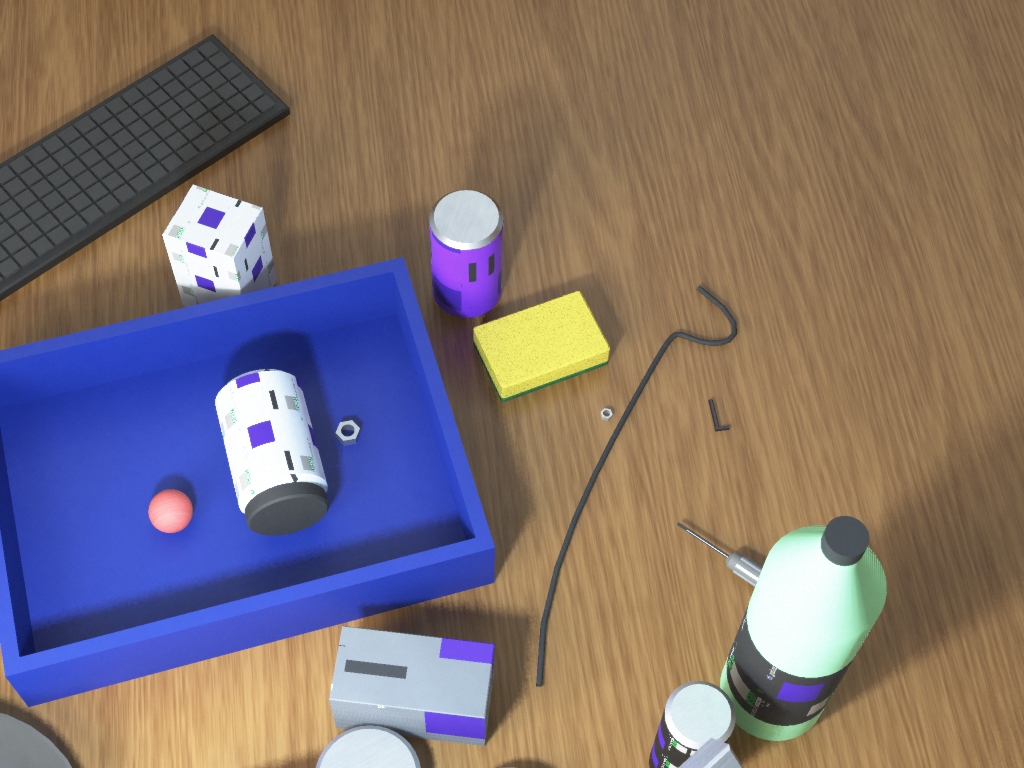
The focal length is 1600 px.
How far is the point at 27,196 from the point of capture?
1554mm

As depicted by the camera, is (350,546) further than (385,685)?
Yes

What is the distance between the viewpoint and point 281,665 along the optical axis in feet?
4.398

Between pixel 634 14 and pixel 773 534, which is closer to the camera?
pixel 773 534

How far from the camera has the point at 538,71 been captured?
1.666 metres

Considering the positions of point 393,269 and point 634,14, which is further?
point 634,14

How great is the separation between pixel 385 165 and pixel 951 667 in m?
0.722

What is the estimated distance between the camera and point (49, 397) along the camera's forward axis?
57.48 inches

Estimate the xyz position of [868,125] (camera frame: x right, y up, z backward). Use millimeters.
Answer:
(366, 265, -1639)

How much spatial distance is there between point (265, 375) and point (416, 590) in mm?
229

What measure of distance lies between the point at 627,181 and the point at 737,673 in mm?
550

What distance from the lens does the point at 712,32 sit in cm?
169.8

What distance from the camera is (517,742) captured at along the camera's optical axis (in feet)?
4.304

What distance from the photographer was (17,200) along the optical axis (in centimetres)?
155.1

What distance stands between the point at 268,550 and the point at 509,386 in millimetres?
260

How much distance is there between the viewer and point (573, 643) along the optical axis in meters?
1.355

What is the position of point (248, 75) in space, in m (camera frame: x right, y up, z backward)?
(-0.270, 0.316, -1.638)

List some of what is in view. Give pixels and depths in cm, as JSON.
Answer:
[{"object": "bottle", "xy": [803, 627], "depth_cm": 111.4}, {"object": "ball", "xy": [170, 511], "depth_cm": 136.7}]
